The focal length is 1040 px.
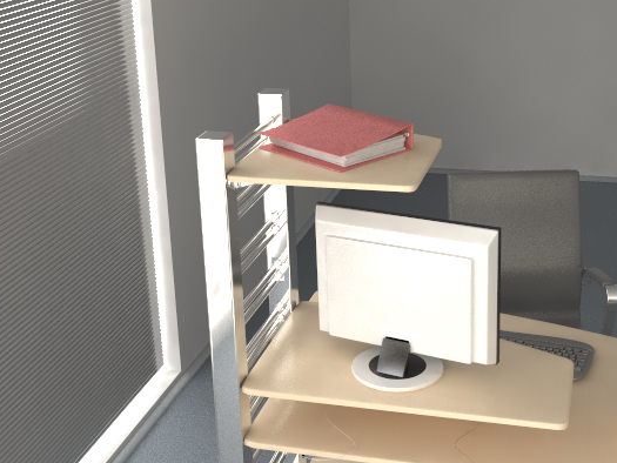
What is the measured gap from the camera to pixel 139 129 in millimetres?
4195

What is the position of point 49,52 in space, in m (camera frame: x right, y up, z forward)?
(-0.87, 0.60, 3.49)

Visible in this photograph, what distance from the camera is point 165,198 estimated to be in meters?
4.34

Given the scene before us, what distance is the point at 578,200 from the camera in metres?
3.83

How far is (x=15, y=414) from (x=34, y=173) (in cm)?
79

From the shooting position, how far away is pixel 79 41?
3673mm

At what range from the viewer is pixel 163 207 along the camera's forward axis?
436cm

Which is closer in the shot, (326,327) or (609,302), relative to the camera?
(326,327)

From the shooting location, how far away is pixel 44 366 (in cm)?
364

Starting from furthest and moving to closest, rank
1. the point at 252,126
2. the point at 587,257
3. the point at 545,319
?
the point at 587,257 → the point at 252,126 → the point at 545,319

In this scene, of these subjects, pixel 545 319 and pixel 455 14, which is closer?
pixel 545 319

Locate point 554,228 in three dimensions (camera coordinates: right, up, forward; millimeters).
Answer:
(905, 11, 3838)

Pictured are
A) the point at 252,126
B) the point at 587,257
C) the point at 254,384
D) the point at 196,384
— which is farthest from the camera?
the point at 587,257

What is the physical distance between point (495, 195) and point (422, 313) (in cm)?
123

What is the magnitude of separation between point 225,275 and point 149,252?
1.77 metres

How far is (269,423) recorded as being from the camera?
2.91m

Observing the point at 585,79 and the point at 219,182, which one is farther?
the point at 585,79

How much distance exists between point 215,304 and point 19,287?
101 centimetres

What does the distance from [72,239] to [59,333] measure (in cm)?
33

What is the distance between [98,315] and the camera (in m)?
3.99

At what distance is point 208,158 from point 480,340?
0.84 metres

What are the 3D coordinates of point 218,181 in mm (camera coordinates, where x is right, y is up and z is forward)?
(-224, 124, 2579)

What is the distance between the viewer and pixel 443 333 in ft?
8.95
